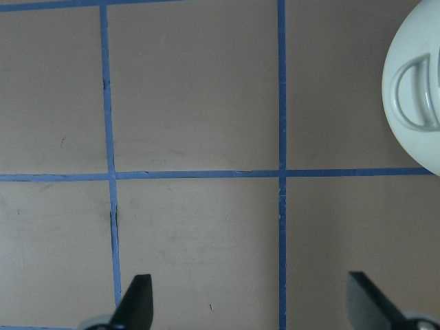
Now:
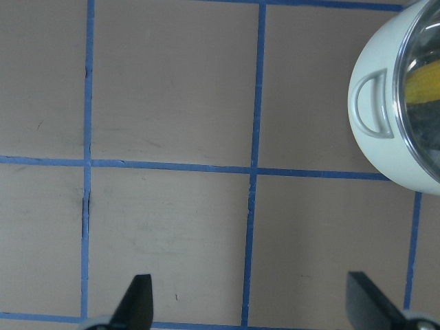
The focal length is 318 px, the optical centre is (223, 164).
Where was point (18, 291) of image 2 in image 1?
[55, 306]
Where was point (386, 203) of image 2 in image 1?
[430, 199]
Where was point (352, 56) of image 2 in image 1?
[383, 41]
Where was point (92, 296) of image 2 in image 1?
hidden
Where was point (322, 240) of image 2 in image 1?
[362, 243]
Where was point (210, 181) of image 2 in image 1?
[238, 187]
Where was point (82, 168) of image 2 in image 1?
[107, 181]
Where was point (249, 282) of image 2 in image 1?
[286, 290]
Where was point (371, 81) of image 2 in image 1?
[412, 69]
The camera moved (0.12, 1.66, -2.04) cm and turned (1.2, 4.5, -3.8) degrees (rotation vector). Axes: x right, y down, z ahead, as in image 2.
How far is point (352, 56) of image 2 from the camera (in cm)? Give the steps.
Same point in image 1: (383, 41)
Lens distortion: small
Corrected for the turn = (383, 41) rotated by (-1.2, -4.5, 3.8) degrees = (359, 62)
Shift in x = 359 - 352 = 7 px, too small to triangulate
Depth ~ 44.5 cm
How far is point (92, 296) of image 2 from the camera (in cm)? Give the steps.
Same point in image 1: hidden, so can't triangulate
Depth ~ 47.2 cm
